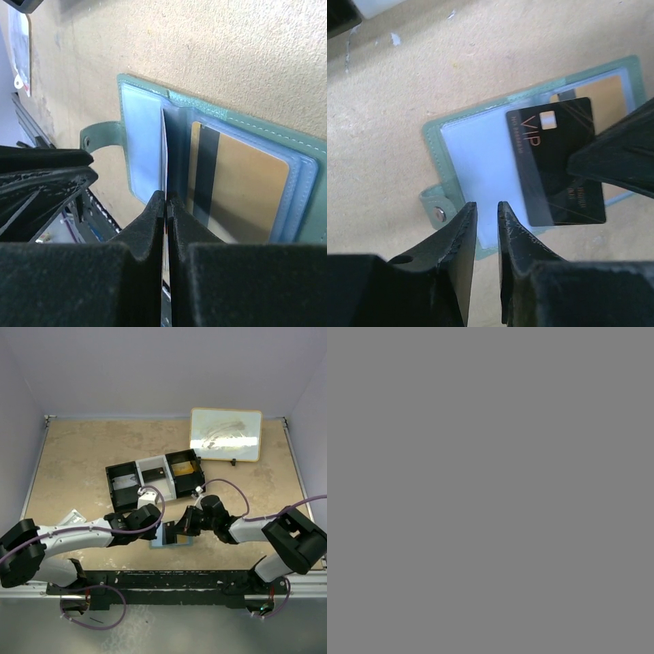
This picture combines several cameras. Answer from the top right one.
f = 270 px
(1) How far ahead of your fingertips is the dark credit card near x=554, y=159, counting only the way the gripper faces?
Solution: Approx. 4.1 cm
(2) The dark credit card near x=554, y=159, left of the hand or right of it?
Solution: Right
